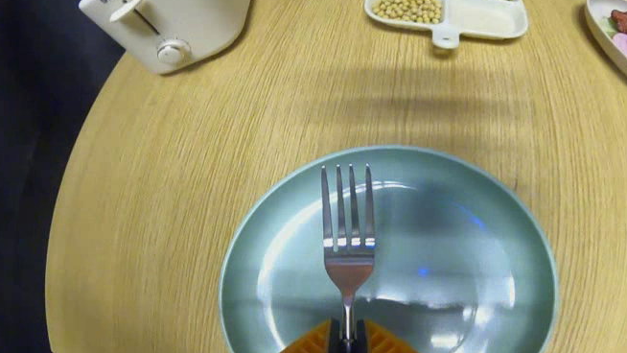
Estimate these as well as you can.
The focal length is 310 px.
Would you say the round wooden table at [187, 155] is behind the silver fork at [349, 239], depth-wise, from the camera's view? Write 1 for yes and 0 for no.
1

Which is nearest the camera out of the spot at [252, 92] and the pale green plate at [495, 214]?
the pale green plate at [495, 214]

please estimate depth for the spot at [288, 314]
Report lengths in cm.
~19.8 centimetres

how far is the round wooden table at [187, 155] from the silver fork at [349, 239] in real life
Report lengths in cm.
~20.3 centimetres

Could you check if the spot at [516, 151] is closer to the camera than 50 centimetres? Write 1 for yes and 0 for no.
1

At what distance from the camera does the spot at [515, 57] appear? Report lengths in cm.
~22.9 centimetres

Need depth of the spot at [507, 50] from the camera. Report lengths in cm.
~23.4 centimetres

